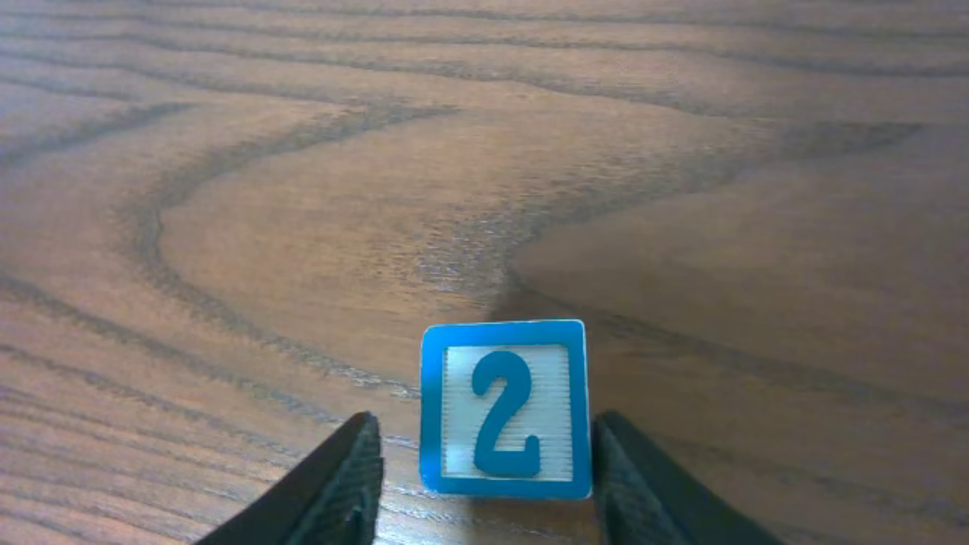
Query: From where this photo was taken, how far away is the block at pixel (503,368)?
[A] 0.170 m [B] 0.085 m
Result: [B]
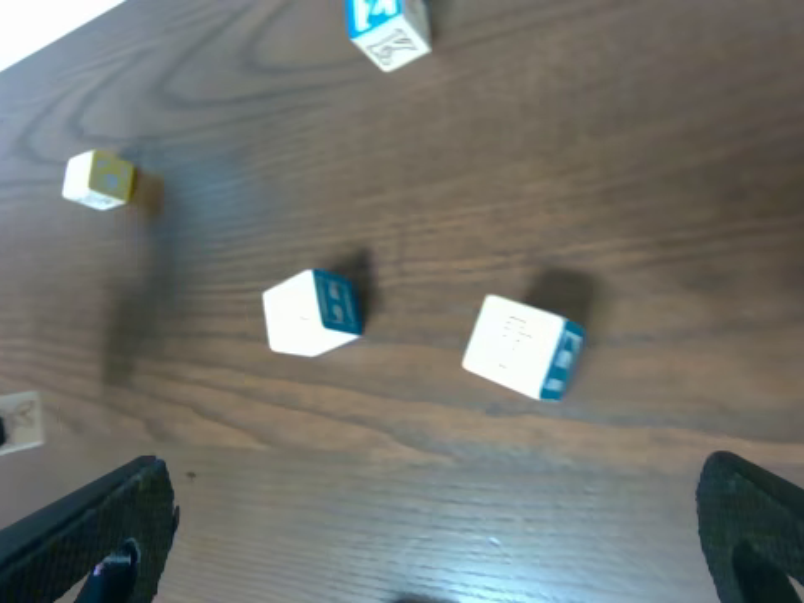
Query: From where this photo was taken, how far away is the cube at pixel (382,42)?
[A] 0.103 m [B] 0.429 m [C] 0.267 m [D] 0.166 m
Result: [C]
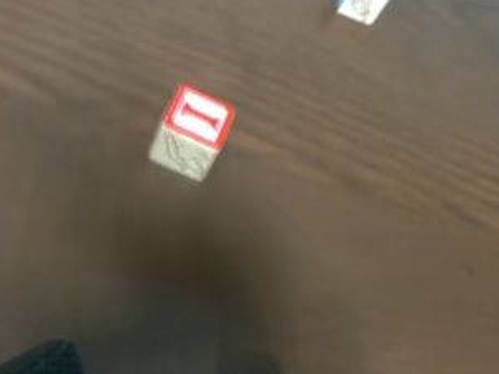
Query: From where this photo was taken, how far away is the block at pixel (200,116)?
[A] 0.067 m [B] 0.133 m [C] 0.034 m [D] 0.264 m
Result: [D]
